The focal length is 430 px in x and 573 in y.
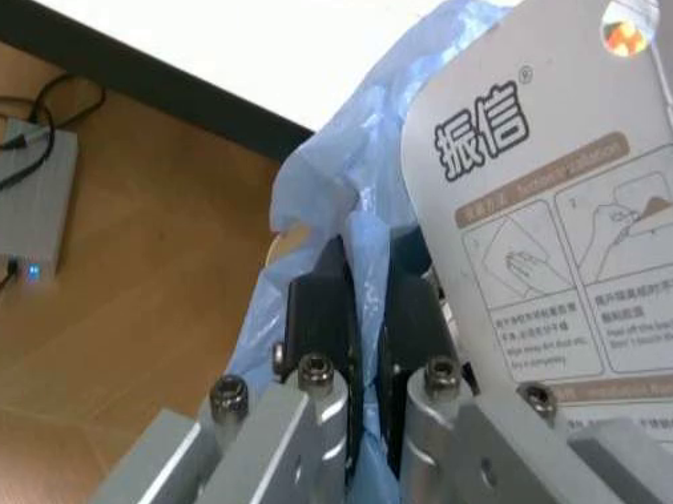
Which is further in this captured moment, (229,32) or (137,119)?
(137,119)

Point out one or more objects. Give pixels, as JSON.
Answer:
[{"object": "bag", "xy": [315, 176]}]

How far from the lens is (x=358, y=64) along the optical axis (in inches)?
11.24

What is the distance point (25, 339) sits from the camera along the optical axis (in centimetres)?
80.3

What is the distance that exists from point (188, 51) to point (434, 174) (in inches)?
6.63

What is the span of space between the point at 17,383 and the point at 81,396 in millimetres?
111

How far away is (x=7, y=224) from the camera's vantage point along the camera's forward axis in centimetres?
83.5

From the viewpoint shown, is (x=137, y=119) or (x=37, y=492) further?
(x=137, y=119)

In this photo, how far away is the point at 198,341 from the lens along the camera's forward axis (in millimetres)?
943

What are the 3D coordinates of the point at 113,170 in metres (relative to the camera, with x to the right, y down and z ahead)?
(-0.532, -0.144, 1.009)

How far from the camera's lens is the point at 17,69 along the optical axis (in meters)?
1.00

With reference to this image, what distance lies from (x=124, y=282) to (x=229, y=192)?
1.044 feet

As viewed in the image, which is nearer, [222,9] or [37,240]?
[222,9]

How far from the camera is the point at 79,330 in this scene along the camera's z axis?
0.85 metres

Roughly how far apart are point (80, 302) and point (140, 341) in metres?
0.14

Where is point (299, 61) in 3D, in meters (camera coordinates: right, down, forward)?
(-0.022, -0.086, 0.264)

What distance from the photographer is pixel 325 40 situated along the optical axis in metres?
0.28

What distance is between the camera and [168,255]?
0.99 meters
